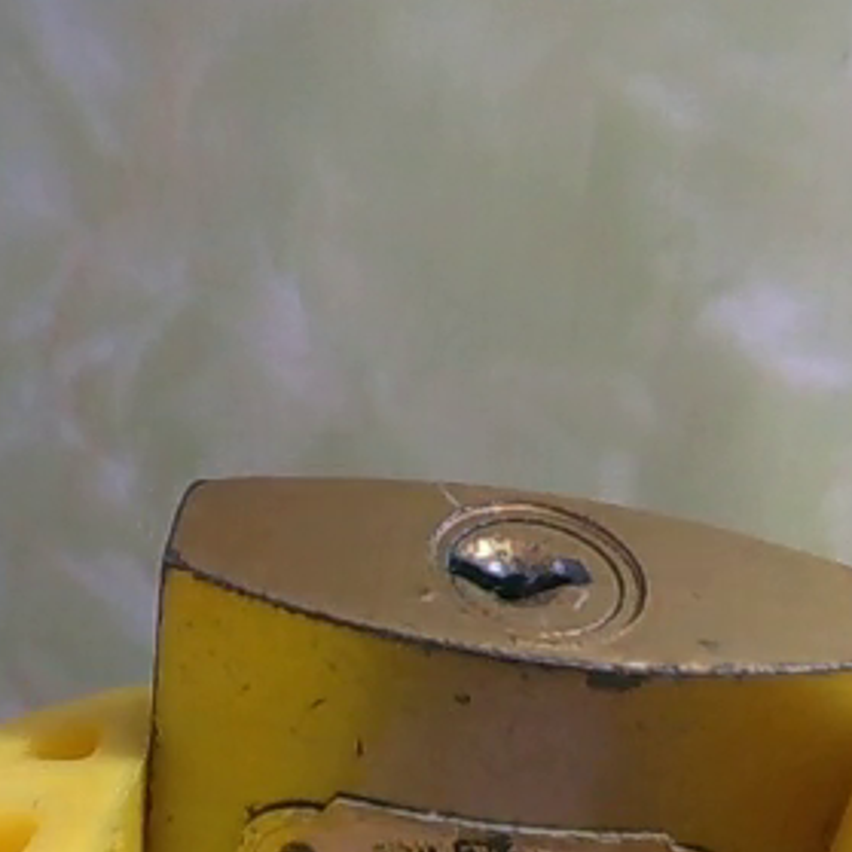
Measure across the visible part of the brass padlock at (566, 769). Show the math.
Real size ≈ 4.6 cm
Edge pixels: (153, 744), (851, 787)
Size in pixels = √((851 - 153)² + (787 - 744)²) = 699 px
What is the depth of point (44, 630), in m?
0.151
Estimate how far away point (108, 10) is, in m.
0.145
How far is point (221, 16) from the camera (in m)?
0.143
